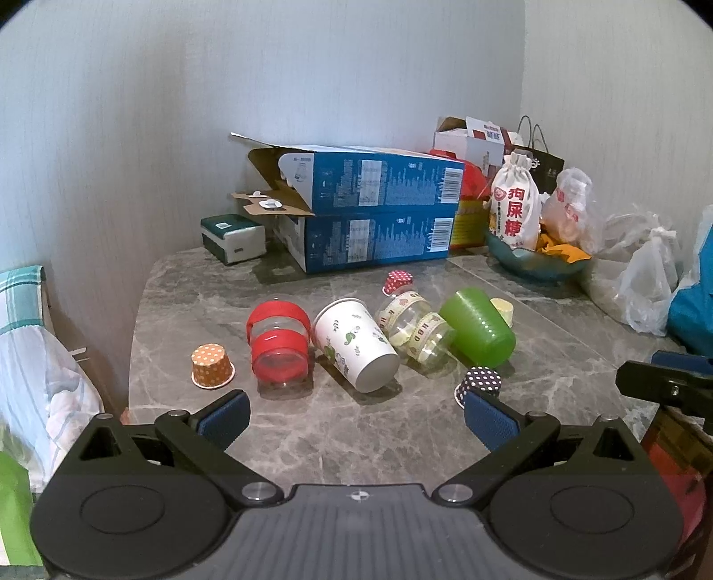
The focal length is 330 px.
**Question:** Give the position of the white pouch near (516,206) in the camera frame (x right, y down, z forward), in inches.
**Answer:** (11.9, -8.2, 21.6)

